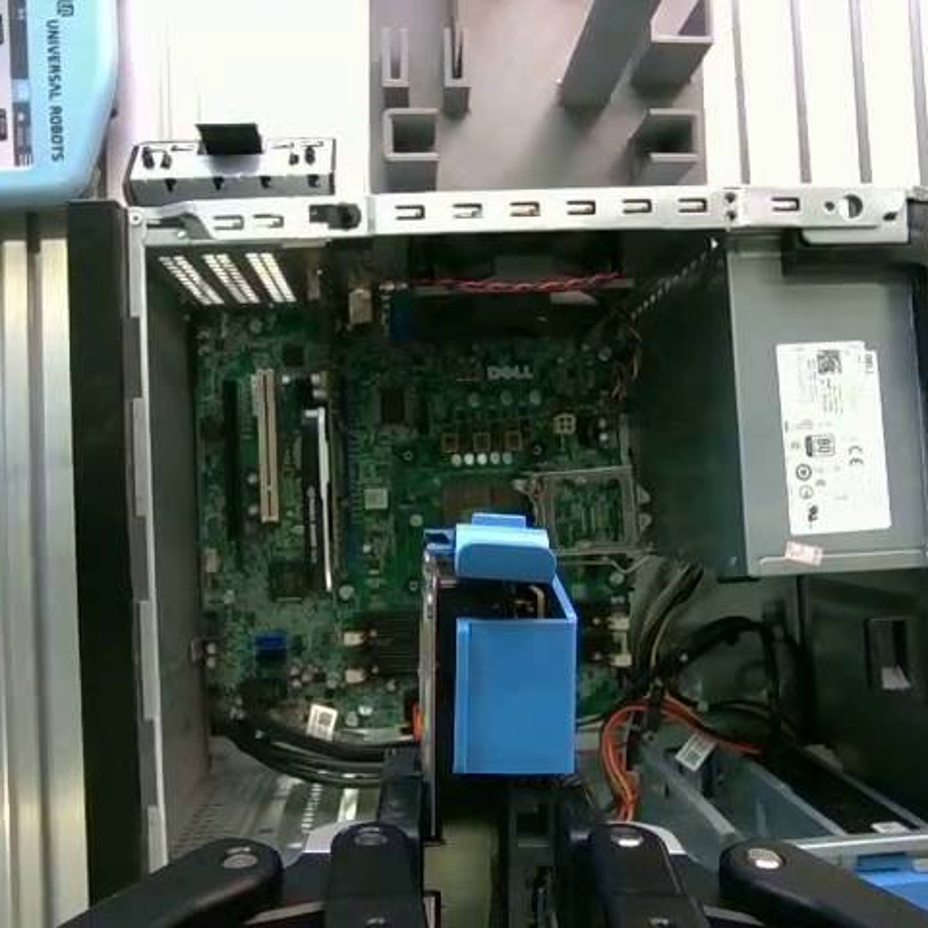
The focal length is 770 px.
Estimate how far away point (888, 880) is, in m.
0.294
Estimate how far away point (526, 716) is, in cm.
12.6
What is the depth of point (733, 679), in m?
0.455
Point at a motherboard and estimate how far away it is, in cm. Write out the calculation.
Position in the image: (412, 439)
Edges: (201, 517), (641, 502)
Size in the image = sqrt((641 - 201)^2 + (517 - 502)^2) = 440 px
True size ≈ 24.7 cm
Depth = focal length * true size / size in the image = 770 * 24.7 / 440 = 43.2 cm
